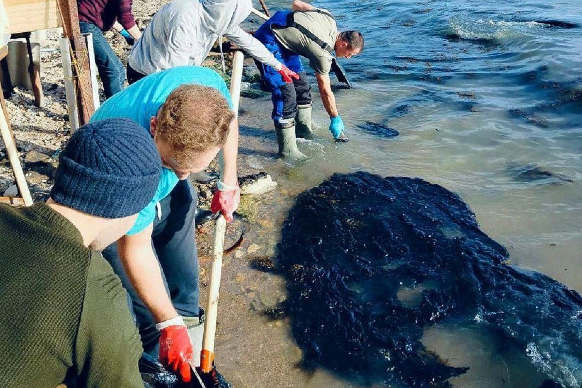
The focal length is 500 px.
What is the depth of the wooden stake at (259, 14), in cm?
884.4
